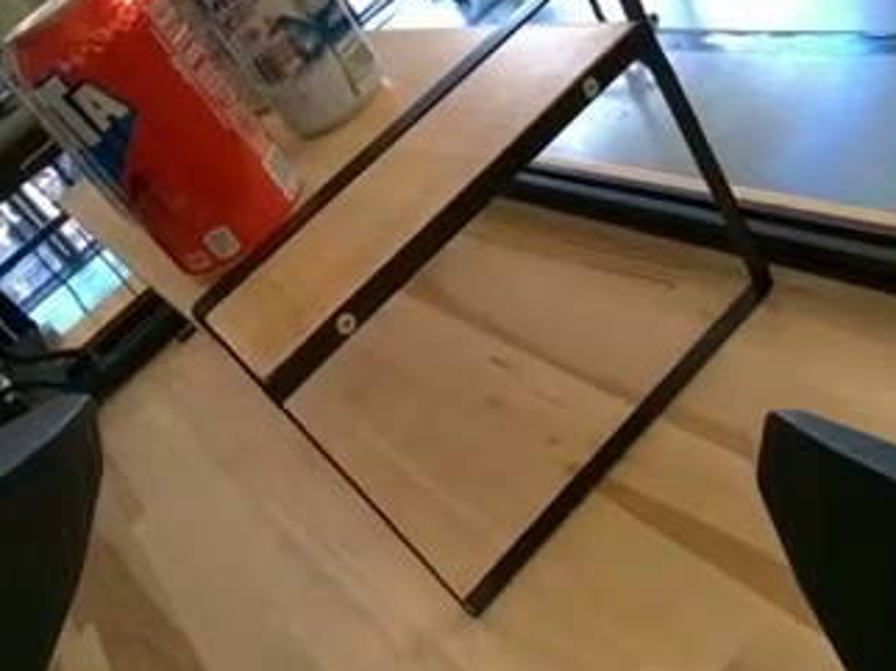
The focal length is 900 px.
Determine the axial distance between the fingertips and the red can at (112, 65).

23.8 centimeters.

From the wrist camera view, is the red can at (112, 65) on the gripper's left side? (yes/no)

Yes.

